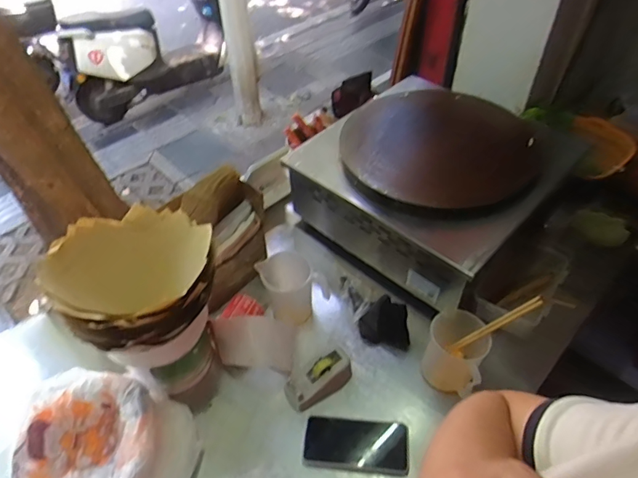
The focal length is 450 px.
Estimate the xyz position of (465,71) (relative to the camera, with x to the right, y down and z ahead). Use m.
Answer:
(0.482, -0.551, 1.499)

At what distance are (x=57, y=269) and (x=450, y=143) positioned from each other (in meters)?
0.85

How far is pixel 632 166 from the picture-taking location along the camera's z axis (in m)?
1.36

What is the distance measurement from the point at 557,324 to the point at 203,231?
87.3 centimetres

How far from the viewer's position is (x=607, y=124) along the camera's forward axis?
3.969 feet

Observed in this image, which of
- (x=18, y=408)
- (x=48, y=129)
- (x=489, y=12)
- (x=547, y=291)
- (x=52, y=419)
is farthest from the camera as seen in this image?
(x=48, y=129)

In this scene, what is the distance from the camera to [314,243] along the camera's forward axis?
1127 millimetres

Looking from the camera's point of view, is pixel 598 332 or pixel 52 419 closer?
pixel 52 419

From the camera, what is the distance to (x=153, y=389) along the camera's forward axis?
75.8 centimetres

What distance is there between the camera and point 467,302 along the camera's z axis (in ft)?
2.98

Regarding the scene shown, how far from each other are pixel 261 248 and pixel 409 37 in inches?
31.17

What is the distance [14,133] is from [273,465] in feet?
5.54

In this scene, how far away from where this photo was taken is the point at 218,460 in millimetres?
747

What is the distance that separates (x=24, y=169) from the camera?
1880mm

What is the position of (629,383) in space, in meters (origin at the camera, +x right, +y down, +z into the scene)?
(1.080, 0.502, 1.580)

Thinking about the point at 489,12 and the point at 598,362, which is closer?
the point at 489,12

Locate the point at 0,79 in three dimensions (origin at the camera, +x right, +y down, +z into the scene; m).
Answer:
(-1.117, -0.559, 1.597)

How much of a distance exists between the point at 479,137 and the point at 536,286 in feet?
1.20

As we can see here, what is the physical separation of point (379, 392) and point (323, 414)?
0.362 ft

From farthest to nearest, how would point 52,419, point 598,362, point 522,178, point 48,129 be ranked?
point 48,129 > point 598,362 > point 522,178 > point 52,419

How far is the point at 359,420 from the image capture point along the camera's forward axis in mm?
775

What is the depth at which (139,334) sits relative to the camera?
63.1 cm
